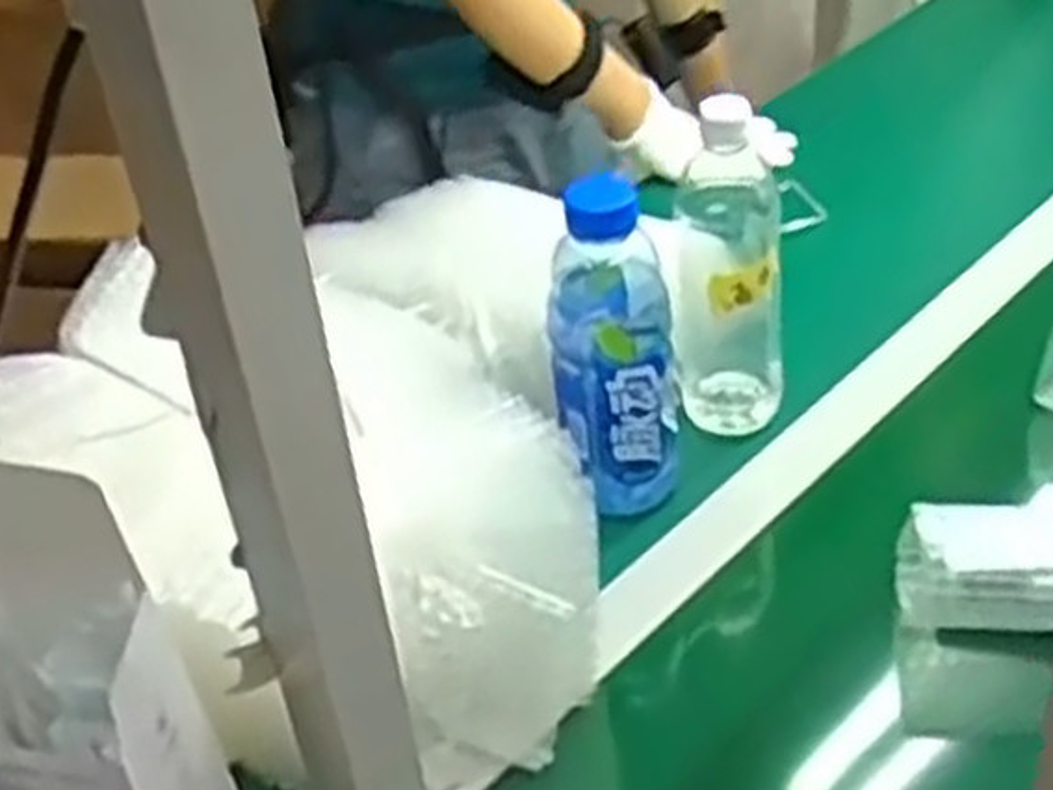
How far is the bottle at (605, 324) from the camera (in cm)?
86.3
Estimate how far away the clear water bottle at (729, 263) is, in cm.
92.8
